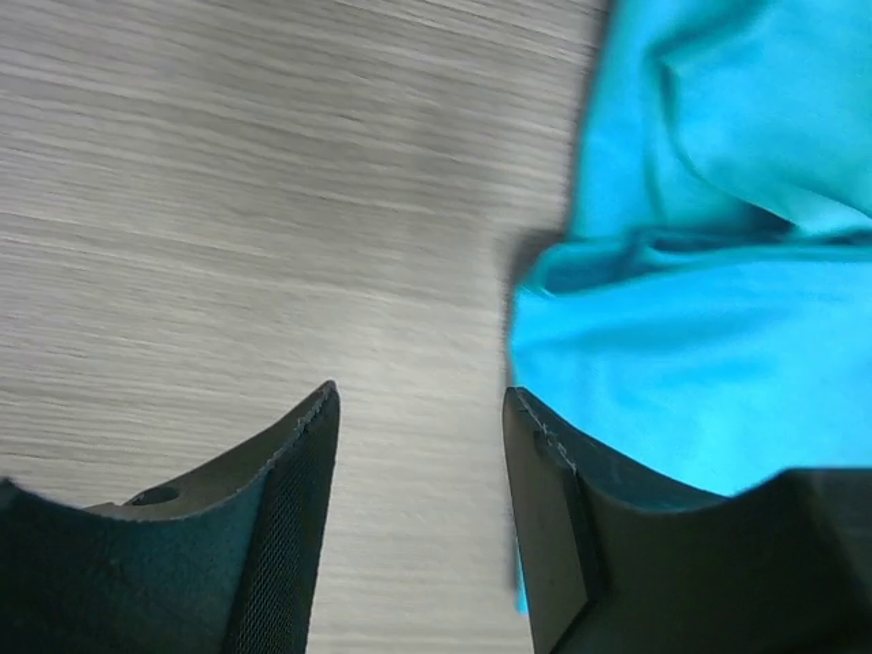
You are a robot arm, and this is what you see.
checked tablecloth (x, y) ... Not visible.
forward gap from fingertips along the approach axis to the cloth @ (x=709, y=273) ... 2.5 inches.
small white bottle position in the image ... Not in view.
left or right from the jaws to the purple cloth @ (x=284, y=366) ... No purple cloth in this image.
